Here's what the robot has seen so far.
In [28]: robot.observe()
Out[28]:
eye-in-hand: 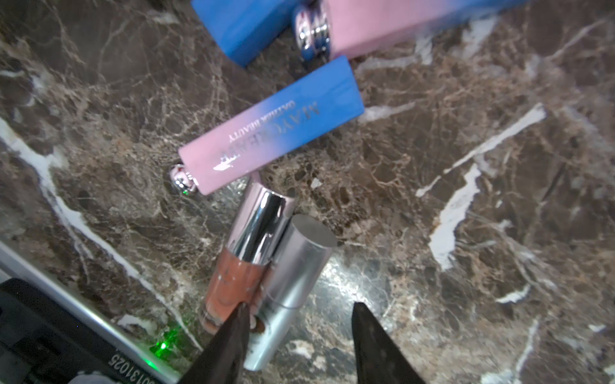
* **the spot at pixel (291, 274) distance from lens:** 0.091 metres
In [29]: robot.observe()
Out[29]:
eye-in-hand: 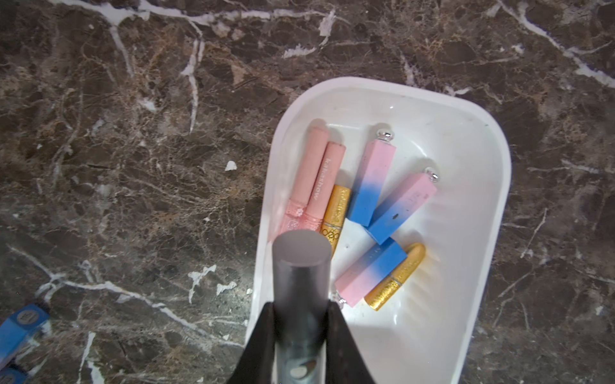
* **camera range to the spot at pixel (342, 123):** 0.191 metres
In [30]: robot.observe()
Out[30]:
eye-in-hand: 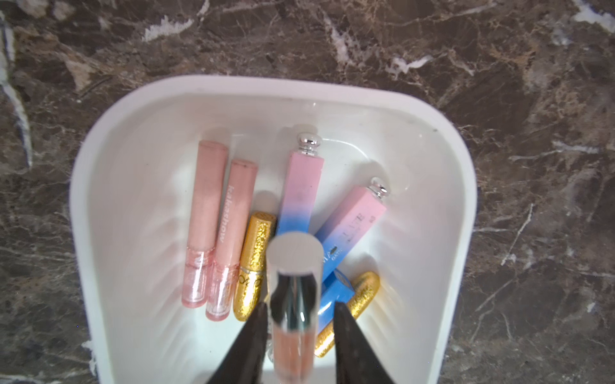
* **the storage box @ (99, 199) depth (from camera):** 0.082 metres
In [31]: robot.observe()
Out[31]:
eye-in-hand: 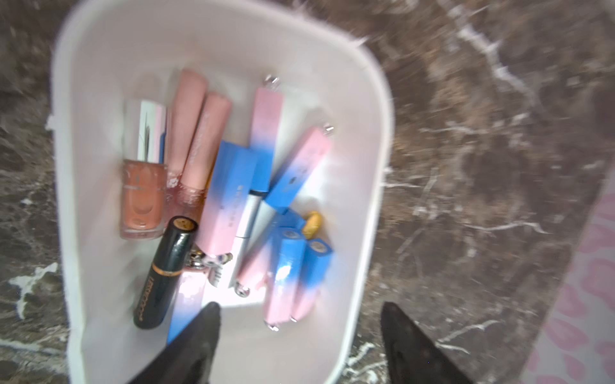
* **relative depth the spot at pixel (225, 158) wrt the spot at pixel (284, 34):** 0.030 metres
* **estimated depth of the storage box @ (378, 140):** 0.139 metres
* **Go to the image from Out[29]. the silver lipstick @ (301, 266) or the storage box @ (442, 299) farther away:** The storage box
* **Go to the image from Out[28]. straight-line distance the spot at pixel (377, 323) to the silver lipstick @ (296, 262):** 0.037 metres
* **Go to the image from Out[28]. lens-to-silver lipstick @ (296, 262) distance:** 0.090 metres
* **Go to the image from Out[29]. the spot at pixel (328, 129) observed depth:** 0.192 metres
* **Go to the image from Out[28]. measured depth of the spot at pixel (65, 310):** 0.134 metres
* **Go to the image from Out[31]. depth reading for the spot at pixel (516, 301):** 0.369 metres
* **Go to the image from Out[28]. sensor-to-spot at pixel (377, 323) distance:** 0.080 metres
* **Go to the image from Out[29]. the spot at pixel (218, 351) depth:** 0.219 metres
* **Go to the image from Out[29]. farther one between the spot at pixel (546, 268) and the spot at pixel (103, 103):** The spot at pixel (546, 268)
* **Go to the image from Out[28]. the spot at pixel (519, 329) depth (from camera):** 0.113 metres
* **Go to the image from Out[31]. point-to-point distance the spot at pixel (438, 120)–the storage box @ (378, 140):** 0.143 metres
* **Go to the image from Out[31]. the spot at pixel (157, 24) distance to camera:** 0.103 metres
